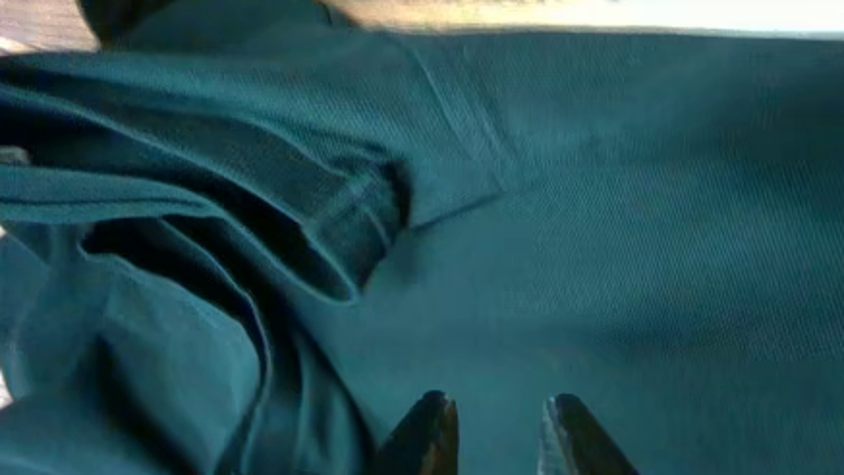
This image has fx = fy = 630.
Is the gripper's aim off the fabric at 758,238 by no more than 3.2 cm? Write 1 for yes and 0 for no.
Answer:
0
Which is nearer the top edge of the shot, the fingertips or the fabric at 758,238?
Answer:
The fabric at 758,238 is nearer the top of the shot than the fingertips.
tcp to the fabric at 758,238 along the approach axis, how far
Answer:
It's 5.0 cm.
